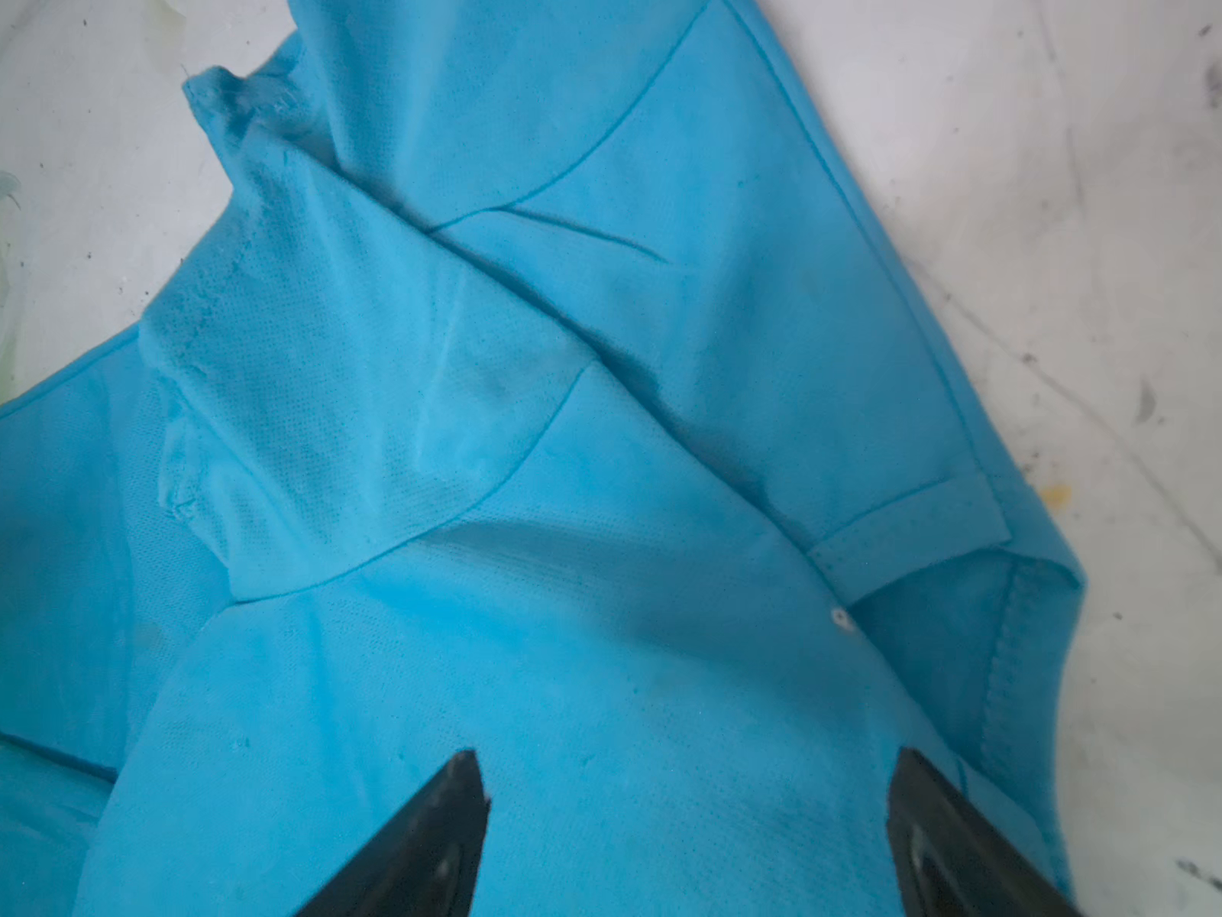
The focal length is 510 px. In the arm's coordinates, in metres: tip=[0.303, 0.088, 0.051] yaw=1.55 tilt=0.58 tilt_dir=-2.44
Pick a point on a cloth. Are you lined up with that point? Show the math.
Cloth: at (528, 463)
Going straight down, the gripper lands at: (720, 720)
Offset right in the image ≈ -0.061 m
Offset up in the image ≈ 0.054 m
Image right, in the arm's axes = (cos(yaw), sin(yaw)) = (cos(1.55), sin(1.55)) = (0.021, 1.000)
Image up, in the arm's axes = (-sin(yaw), cos(yaw)) = (-1.000, 0.021)
Move = offset right * image right + offset up * image up = -0.061 * (0.021, 1.000) + 0.054 * (-1.000, 0.021) = (-0.055, -0.060) m
New position = tip + move = (0.303, 0.088) + (-0.055, -0.060) = (0.248, 0.028) m
Distance to move = sqrt((-0.055)^2 + (-0.060)^2) = 0.081 m
Lined up (within 0.02 m)? 0.081 >= 0.02, so no
